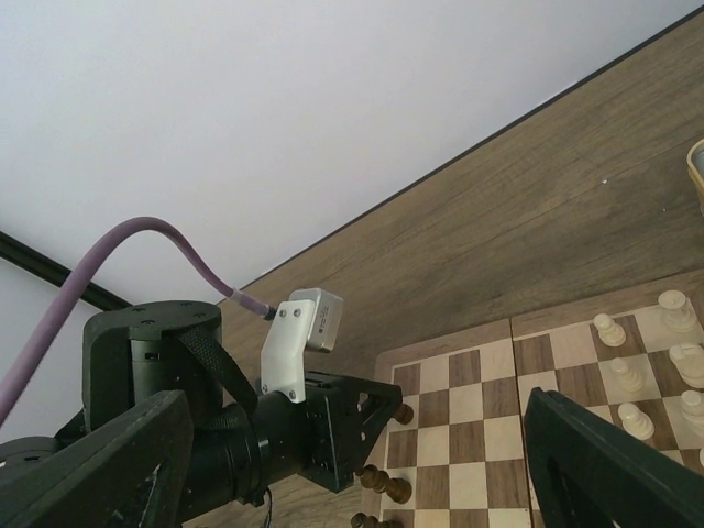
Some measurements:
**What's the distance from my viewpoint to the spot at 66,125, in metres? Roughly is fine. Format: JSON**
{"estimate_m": 0.61}

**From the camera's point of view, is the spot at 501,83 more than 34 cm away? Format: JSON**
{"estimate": true}

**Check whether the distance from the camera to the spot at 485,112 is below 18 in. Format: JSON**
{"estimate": false}

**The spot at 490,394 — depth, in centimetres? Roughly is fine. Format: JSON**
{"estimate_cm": 34}

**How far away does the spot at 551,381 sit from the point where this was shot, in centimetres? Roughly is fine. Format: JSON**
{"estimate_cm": 31}

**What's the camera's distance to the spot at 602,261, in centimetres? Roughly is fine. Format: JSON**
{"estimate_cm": 37}

